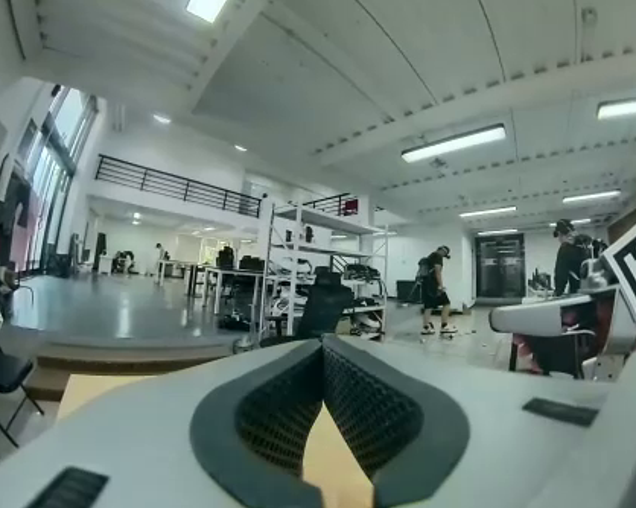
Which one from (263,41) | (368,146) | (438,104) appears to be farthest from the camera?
(368,146)

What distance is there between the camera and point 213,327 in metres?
2.666

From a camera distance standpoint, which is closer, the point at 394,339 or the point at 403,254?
the point at 394,339

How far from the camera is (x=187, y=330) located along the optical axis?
7.925 ft

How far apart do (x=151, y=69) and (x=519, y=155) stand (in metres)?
4.712

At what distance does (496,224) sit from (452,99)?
188.08 inches

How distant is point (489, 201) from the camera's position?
4.460 metres

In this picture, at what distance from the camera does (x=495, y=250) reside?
547.3 centimetres

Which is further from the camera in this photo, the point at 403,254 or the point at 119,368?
the point at 403,254

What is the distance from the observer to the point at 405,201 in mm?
4959

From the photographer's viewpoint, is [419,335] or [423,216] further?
[423,216]

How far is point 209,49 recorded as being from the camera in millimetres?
1378

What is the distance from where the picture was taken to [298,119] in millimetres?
2399

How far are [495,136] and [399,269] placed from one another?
4.329 metres

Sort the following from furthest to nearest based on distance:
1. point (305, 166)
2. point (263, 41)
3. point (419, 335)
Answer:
1. point (419, 335)
2. point (305, 166)
3. point (263, 41)

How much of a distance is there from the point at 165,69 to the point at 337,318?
2.864 m

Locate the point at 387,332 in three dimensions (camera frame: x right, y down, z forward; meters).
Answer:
(1.216, 1.400, 3.931)

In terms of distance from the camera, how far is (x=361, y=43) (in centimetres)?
133.5

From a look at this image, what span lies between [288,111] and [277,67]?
2.102 ft

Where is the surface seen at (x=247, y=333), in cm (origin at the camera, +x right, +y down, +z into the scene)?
(-82.4, 94.9, 260.1)

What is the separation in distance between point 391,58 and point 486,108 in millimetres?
1040

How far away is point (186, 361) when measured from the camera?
6.808 ft

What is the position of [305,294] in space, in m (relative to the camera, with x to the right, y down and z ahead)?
(-0.151, 0.478, 2.703)
